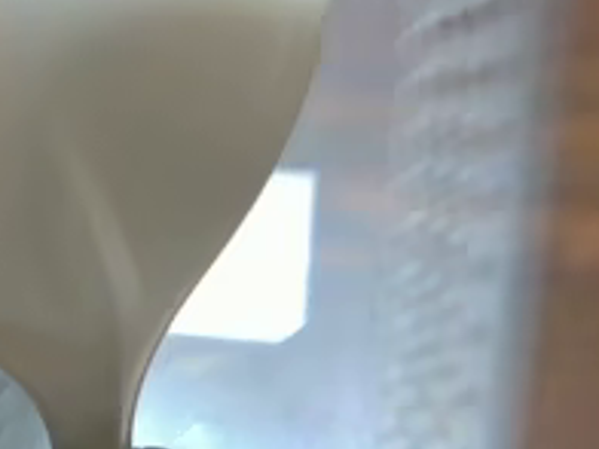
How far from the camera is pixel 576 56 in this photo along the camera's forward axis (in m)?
0.29

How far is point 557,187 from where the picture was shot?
11.66 inches

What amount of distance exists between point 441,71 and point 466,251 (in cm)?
5.1

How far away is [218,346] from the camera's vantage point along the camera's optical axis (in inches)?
11.67

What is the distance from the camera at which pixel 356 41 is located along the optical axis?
0.946 feet

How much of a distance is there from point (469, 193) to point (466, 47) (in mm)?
41

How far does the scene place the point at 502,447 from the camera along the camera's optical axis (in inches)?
11.94

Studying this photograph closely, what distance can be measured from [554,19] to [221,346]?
0.13m

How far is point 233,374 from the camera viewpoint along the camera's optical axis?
0.30 m

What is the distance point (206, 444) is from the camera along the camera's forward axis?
11.79 inches

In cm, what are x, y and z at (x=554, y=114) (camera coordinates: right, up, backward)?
(6.7, 3.1, -29.4)

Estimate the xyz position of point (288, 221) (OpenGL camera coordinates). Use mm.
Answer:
(-4, 1, -293)

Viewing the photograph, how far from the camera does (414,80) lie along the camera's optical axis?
11.44 inches

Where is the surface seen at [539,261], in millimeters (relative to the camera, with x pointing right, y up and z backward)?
(64, -10, -298)

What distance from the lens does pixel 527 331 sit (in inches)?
11.81
